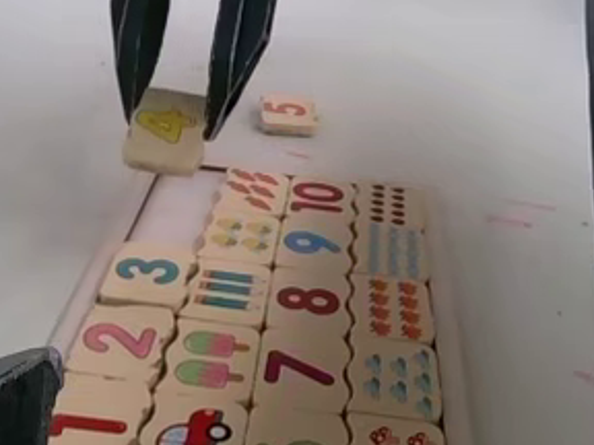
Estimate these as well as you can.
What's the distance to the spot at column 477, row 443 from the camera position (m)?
0.236
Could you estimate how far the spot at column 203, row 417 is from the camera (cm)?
22.4
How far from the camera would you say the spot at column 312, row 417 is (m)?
0.230
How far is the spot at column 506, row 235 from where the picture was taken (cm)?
34.3
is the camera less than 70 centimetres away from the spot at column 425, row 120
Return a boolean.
true
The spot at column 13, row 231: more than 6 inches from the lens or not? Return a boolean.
true
